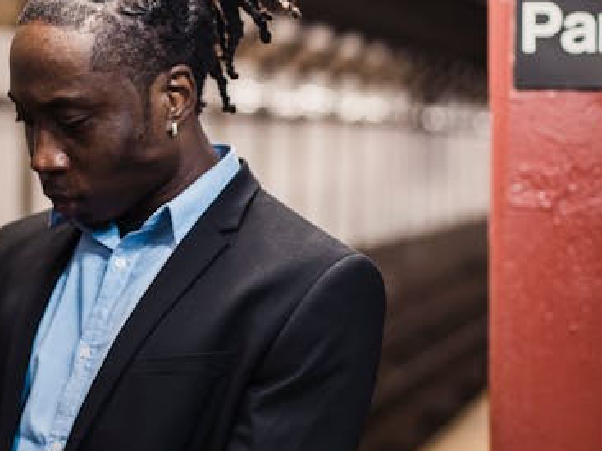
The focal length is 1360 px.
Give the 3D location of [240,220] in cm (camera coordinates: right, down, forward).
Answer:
(-8, -1, 184)

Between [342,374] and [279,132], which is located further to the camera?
[279,132]

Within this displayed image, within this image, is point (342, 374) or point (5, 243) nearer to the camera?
point (342, 374)

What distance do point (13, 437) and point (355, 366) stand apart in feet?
1.58

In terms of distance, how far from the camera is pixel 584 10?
8.57ft

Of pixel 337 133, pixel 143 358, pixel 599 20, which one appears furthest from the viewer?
pixel 337 133

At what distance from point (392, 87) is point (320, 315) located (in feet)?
61.7

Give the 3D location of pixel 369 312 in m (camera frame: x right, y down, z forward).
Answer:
(0.09, 0.11, 1.78)

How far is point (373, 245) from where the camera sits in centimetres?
1900

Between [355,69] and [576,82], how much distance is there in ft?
49.7

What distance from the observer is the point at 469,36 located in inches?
793

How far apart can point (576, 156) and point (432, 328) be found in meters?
15.8

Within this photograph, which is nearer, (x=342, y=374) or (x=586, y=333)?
(x=342, y=374)

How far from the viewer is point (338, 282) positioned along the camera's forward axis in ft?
5.72

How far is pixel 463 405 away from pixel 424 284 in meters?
9.24

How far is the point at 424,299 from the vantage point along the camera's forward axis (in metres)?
21.4

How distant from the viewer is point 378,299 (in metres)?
1.80

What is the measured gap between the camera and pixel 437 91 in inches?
939

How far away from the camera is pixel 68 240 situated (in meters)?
1.98

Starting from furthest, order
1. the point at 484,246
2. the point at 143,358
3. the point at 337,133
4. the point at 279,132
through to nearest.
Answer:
the point at 484,246 > the point at 337,133 > the point at 279,132 > the point at 143,358

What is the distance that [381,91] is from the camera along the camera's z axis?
19.6 m

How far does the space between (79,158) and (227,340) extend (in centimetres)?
30

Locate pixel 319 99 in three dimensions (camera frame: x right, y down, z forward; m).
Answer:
(0.21, -1.47, 15.89)
